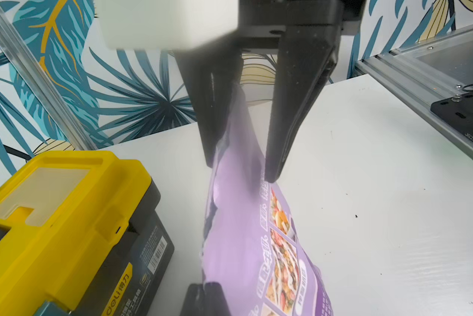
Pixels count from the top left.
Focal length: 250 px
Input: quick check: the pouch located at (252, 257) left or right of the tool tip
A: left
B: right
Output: B: right
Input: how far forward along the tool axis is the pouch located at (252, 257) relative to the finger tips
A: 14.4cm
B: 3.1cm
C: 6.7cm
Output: B: 3.1cm
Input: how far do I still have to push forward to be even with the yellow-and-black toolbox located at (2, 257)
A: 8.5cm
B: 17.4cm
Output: A: 8.5cm
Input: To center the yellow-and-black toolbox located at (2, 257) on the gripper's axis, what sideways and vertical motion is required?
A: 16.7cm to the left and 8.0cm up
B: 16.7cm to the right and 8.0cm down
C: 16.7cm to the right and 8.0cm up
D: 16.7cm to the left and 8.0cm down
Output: D: 16.7cm to the left and 8.0cm down
